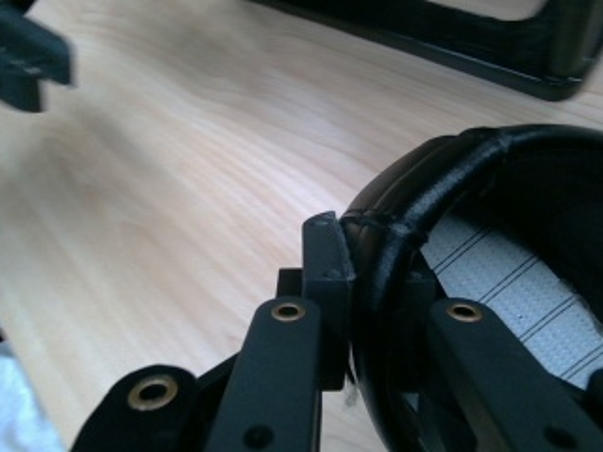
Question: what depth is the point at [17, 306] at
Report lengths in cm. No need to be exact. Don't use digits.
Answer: Thirty-two centimetres.

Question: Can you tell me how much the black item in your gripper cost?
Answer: No, I can't tell its price from what I see.

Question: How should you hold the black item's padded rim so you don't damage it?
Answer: Gently but firmly, without crushing it

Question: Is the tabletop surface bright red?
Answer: No, it's a light wood colour.

